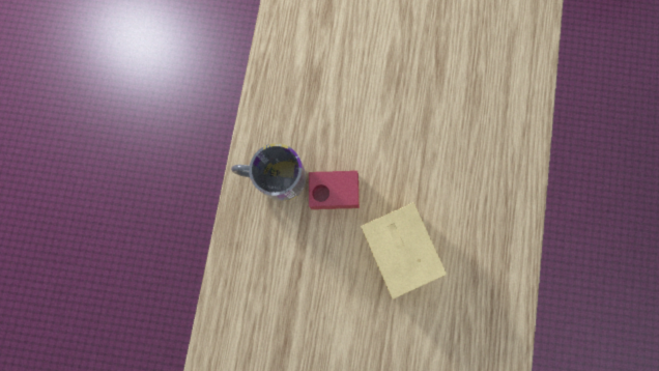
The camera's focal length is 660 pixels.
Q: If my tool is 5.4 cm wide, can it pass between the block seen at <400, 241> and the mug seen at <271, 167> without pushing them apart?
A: Yes.
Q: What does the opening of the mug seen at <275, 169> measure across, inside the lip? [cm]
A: 7.0 cm.
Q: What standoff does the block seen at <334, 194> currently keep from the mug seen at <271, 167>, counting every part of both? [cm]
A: 0.5 cm.
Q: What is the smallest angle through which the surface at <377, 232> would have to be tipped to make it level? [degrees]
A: 0 degrees.
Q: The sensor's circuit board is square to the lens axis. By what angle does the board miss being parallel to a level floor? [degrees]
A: 11 degrees.
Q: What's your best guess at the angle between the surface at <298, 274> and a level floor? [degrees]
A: 0 degrees.
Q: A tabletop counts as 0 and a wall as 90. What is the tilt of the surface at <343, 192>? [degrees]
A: 0 degrees.
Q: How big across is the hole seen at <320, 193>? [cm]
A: 2.7 cm.
